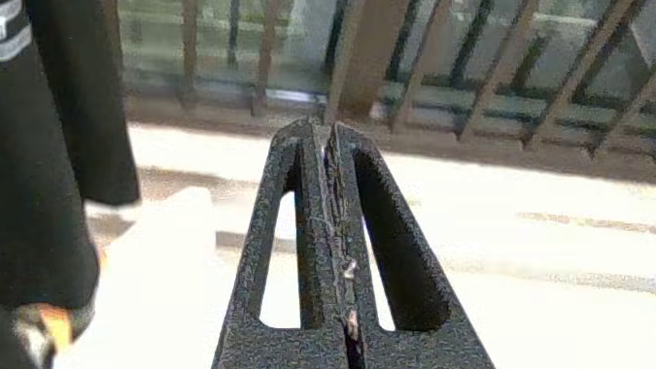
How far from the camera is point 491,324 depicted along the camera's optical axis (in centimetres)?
130.9

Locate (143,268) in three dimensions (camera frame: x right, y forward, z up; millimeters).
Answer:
(-263, 881, -119)

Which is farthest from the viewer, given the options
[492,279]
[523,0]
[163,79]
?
[492,279]

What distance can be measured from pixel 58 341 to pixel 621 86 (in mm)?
978

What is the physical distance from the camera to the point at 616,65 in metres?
1.06

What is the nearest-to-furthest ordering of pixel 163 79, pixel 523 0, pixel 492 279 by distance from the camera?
pixel 523 0, pixel 163 79, pixel 492 279

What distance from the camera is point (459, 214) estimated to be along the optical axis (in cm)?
124.2

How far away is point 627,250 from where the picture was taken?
4.301 feet

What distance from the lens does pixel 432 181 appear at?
1.16 metres

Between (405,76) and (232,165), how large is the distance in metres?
0.34

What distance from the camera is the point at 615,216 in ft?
3.87

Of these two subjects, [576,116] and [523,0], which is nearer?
[523,0]

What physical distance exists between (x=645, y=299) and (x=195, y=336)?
1018mm

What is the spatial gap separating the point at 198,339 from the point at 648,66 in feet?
2.71

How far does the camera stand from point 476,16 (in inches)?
38.87

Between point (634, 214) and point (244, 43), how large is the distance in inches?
30.10

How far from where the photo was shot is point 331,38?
3.444 ft

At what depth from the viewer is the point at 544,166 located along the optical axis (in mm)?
1191

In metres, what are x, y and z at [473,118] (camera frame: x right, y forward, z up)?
(0.252, 1.117, 0.117)

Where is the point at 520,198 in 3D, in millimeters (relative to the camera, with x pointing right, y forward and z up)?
(345, 1169, -23)

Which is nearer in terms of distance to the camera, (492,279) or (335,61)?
(335,61)

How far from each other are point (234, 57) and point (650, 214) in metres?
0.80
